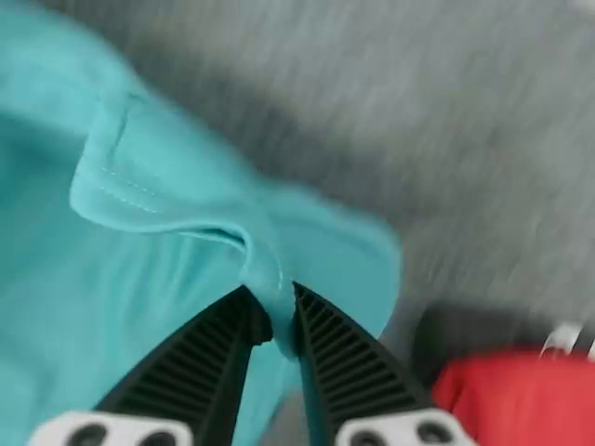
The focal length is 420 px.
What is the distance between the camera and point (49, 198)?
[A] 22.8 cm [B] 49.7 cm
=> A
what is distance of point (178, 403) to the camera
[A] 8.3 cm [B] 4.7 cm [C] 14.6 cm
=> A
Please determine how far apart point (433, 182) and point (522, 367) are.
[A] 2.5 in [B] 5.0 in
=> B
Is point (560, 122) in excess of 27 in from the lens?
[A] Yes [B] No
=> B
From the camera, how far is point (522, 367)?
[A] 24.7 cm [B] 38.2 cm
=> A
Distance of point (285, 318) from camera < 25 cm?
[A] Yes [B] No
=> A
